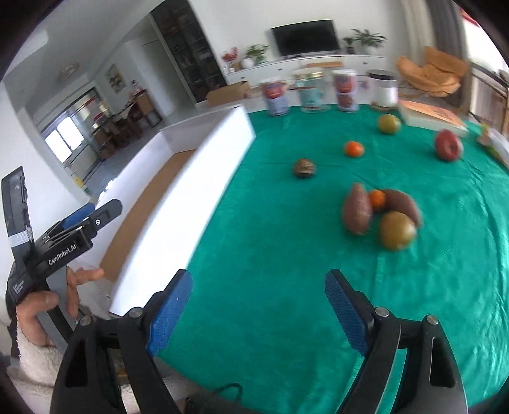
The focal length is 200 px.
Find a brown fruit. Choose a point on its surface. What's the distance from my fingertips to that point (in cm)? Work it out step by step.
Where the fingertips would meet: at (259, 273), depth ≈ 12.9 cm
Brown fruit: at (304, 167), depth ≈ 32.1 cm
Ahead = object depth − fingertip depth = 32.1 − 12.9 = 19.2 cm
Right of the fingertips ≈ 7.9 cm
Down from the fingertips ≈ -12.5 cm
Distance = √(ahead² + right² + down²) = √(19.2² + 7.9² + (-12.5)²) = 24.2 cm
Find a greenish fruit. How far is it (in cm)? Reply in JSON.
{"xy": [397, 230], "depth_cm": 18.4}
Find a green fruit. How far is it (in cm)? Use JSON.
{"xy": [388, 123], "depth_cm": 32.3}
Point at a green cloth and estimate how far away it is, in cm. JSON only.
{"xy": [286, 271], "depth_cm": 24.2}
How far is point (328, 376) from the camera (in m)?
0.147
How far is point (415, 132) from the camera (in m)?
0.322
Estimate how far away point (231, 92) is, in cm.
237.3
